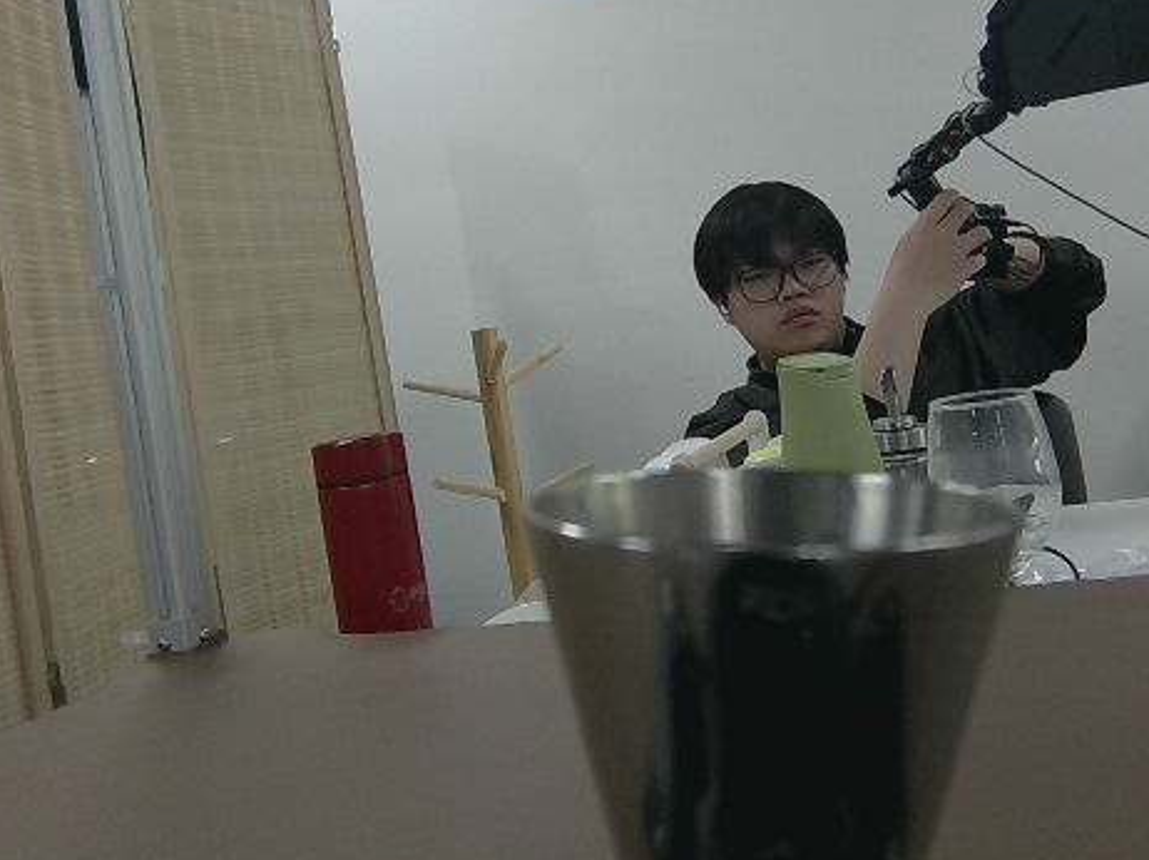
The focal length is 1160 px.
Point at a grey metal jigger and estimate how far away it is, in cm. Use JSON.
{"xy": [772, 632], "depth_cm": 19.5}
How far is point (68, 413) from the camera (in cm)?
129.0
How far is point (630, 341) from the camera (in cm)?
263.7
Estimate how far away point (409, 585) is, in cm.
79.2
